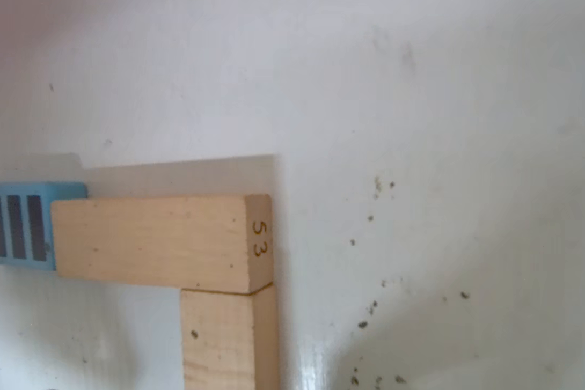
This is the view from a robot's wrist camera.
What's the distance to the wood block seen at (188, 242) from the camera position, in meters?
around 0.101 meters
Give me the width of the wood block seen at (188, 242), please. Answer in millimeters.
around 24 millimeters
